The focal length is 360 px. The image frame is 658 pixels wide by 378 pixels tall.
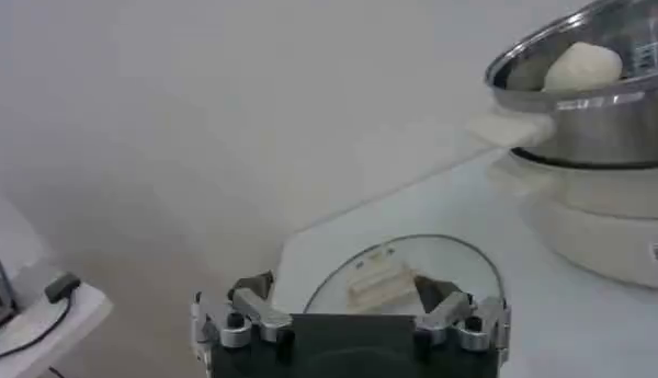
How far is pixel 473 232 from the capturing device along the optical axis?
53.9 centimetres

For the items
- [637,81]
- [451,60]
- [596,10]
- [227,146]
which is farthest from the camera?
[227,146]

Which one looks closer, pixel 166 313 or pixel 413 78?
pixel 413 78

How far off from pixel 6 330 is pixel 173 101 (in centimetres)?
43.7

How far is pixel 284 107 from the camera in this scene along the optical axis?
0.689m

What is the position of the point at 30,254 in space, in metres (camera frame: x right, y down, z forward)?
(-0.722, 0.159, 0.861)

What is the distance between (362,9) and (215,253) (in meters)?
0.605

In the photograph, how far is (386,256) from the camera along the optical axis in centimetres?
55.4

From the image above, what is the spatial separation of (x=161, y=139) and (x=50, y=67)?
230 millimetres

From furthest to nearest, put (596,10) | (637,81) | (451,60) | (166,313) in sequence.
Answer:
(166,313) → (451,60) → (596,10) → (637,81)

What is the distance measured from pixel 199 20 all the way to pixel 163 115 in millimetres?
194

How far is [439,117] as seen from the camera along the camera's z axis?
0.687 meters

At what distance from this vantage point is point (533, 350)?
359 millimetres

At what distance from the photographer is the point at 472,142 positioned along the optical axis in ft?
2.322

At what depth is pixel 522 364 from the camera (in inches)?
13.84

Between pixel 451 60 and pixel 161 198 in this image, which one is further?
pixel 161 198

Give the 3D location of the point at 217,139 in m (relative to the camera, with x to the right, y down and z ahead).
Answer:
(-0.222, -0.099, 0.721)

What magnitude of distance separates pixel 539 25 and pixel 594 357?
1.735 ft

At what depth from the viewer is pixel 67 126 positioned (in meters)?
0.718

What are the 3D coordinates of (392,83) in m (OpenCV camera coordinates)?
(0.115, -0.193, 0.663)

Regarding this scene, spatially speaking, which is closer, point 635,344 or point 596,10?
point 635,344

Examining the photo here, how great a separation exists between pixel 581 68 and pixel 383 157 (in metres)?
0.373

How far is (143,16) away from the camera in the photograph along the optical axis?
2.059 feet
